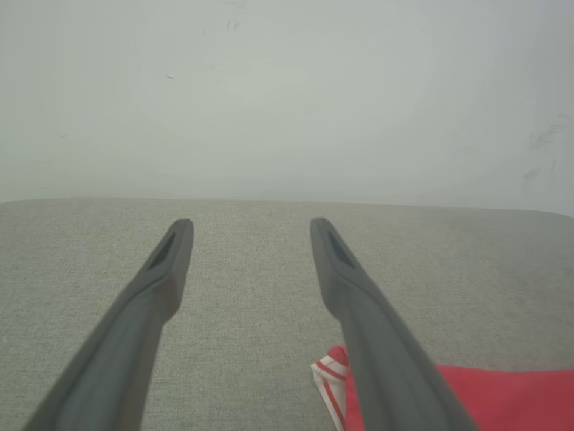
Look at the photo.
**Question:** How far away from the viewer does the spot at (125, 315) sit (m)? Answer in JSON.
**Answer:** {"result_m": 0.063}

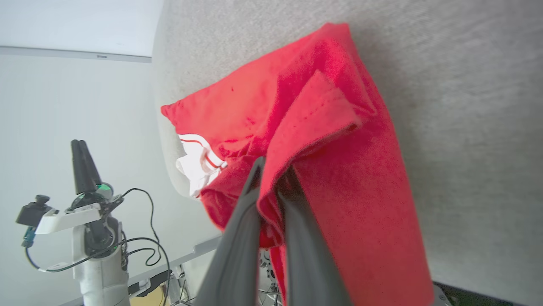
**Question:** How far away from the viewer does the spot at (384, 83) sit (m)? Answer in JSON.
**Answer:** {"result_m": 0.119}

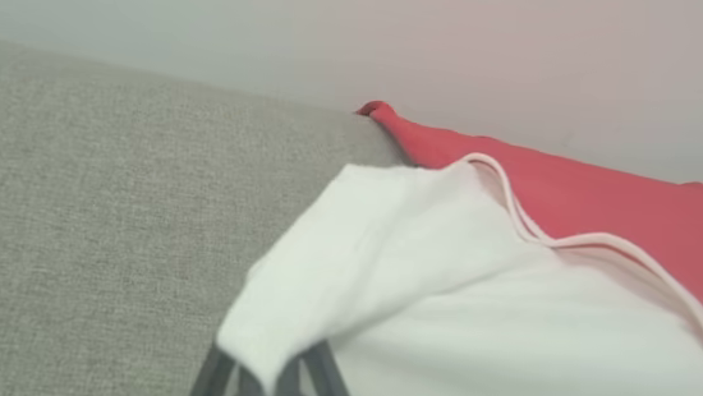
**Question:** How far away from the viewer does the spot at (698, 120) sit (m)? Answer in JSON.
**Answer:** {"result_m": 0.576}

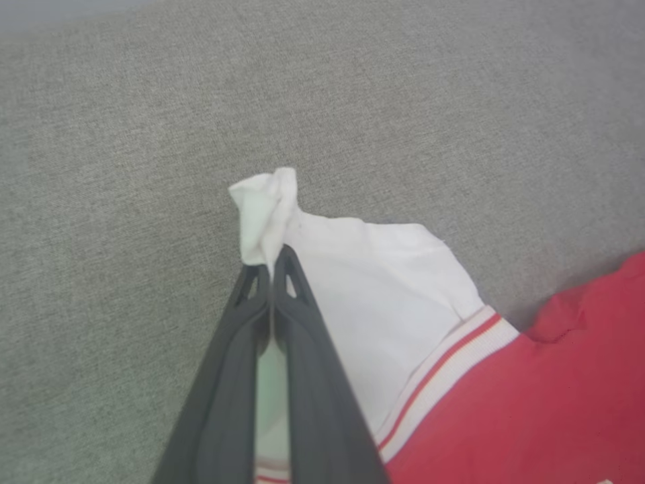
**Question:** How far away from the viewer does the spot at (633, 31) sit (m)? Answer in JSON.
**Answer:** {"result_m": 0.332}

